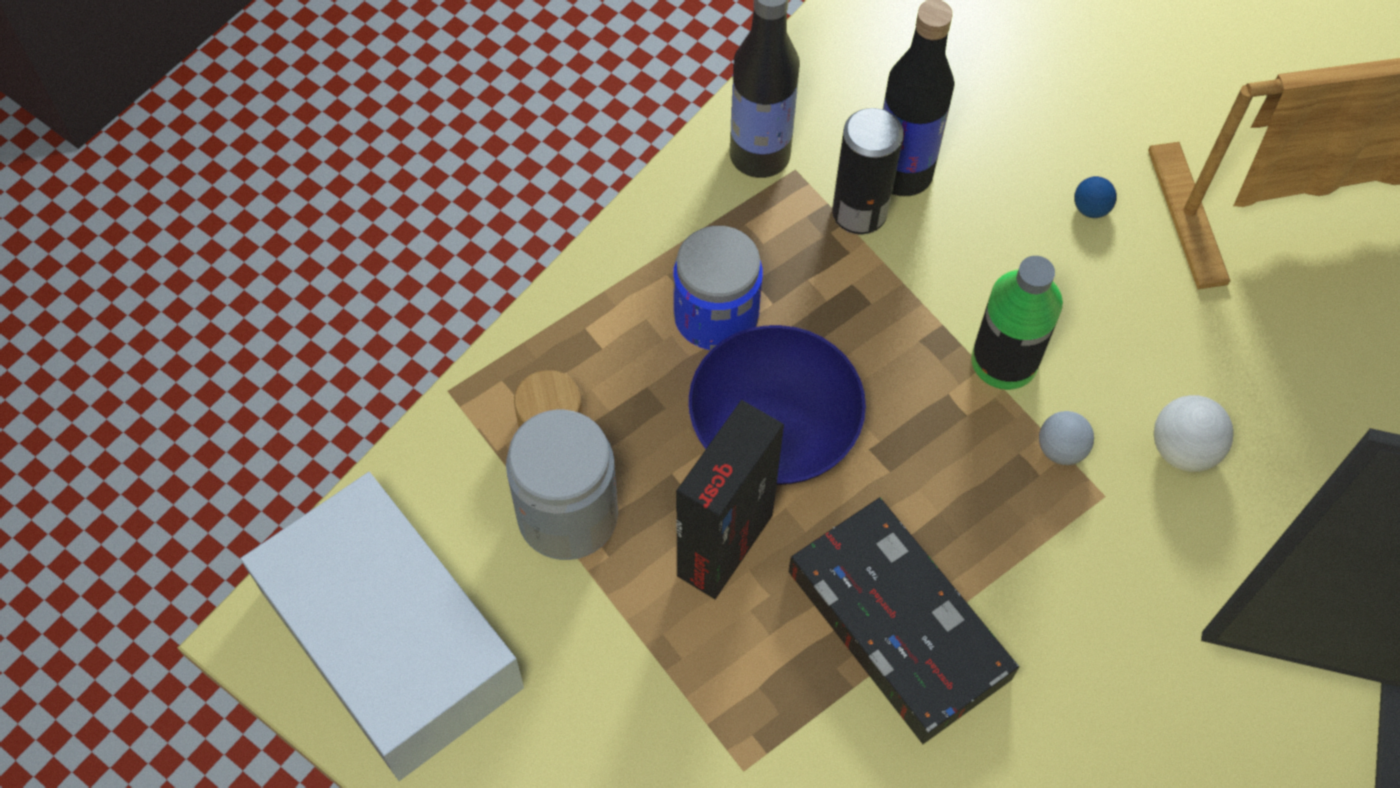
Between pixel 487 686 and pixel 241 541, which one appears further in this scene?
pixel 241 541

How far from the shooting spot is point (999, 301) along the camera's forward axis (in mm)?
1420

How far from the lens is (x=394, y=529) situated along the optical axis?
4.459 ft

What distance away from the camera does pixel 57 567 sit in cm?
214.4

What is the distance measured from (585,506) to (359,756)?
27.3 centimetres

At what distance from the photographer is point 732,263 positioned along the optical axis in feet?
4.771

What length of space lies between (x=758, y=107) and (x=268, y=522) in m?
0.995

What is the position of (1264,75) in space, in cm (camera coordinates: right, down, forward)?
(56.5, -31.9, 167.9)

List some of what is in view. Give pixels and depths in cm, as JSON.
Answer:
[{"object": "ball", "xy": [1066, 438], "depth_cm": 144.0}]

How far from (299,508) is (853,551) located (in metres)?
1.021

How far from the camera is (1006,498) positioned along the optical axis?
4.798 feet

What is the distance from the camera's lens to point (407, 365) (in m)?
2.284

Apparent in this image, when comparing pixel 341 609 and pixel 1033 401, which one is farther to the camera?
pixel 1033 401

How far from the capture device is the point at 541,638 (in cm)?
139.9

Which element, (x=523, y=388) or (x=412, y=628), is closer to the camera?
(x=412, y=628)

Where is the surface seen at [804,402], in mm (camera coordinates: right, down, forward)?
(93, 8, 1499)

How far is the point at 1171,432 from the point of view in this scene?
1434 millimetres

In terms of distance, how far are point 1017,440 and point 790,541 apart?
0.226 meters
